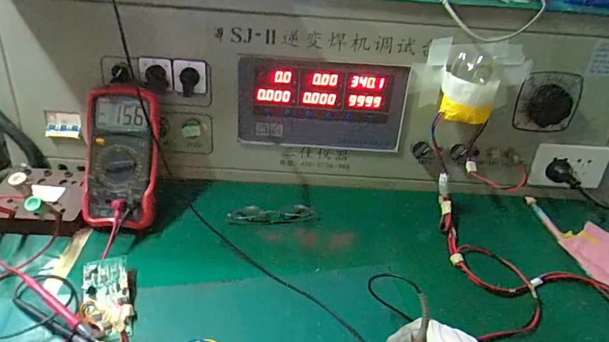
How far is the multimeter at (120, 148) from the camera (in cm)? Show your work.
Edges: (128, 84), (121, 226)
Actual span ~ 19.6 cm
Span in pixels = sqrt((128 - 121)**2 + (226 - 84)**2) = 142 px
Focal length ~ 410 px
Distance = focal length * actual span / span in pixels = 410 * 19.6 / 142 = 56.6 cm
